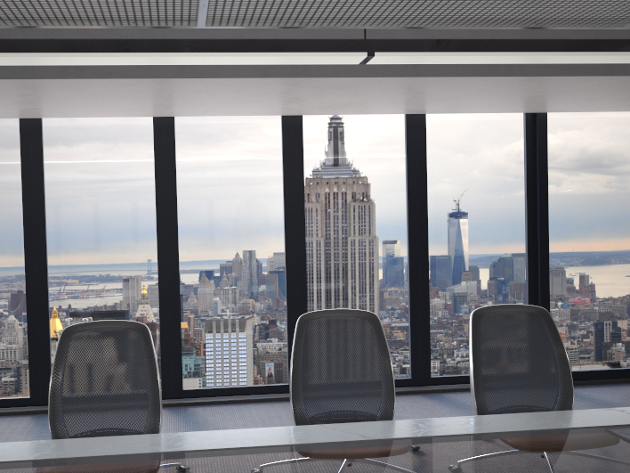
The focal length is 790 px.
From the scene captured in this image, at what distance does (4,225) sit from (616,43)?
5.00 m

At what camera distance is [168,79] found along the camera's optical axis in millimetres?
5091

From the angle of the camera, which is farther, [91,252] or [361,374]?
[91,252]

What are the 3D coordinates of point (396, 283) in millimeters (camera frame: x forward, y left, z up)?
(7351, -750, -438)

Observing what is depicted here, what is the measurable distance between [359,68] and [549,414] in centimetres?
275

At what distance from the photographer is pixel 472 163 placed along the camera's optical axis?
7466 millimetres

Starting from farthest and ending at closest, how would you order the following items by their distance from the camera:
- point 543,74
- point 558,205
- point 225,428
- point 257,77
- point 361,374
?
point 558,205 > point 225,428 > point 543,74 > point 257,77 > point 361,374

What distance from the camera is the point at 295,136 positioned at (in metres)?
7.16

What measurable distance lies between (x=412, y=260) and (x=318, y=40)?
3557 millimetres

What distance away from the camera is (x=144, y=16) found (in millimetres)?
2740

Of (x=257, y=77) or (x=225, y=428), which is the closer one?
(x=257, y=77)

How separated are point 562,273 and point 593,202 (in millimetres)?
730

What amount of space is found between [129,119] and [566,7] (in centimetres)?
478

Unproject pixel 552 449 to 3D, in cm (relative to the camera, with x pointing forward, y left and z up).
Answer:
(287, -85, -76)

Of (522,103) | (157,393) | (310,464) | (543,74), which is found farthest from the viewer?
(522,103)

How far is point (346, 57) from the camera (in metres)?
4.20

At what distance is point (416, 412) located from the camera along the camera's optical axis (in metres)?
6.56

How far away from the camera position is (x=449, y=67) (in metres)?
5.38

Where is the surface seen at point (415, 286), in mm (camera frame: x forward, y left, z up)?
(7366, -923, -463)

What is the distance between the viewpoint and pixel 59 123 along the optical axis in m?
6.81

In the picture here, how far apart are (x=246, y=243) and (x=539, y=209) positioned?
9.06ft

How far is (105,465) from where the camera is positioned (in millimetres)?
2723

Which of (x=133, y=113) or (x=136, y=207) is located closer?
(x=133, y=113)
